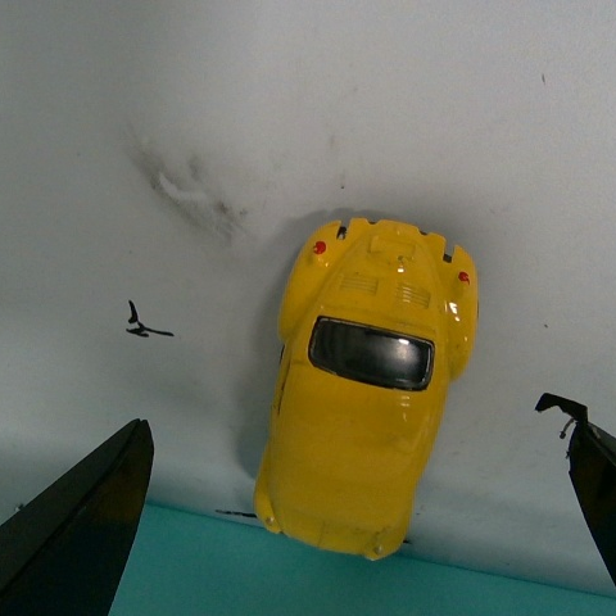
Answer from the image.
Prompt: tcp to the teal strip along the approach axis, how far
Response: 2.4 cm

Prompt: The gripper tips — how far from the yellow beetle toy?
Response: 1.0 cm

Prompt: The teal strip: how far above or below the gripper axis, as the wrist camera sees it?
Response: down: 9.1 cm

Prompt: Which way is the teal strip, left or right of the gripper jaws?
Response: left

